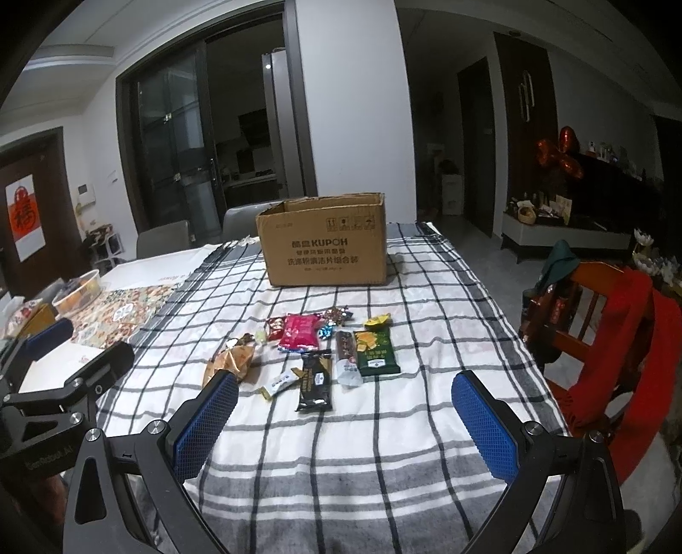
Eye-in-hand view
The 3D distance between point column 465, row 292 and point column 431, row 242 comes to 265 mm.
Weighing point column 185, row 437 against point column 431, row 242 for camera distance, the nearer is point column 185, row 437.
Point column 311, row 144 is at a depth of 1350 mm.
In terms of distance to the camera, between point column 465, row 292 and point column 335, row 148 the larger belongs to point column 335, row 148.
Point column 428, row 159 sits 3305 mm from the camera.
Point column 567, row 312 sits 427 mm from the camera.
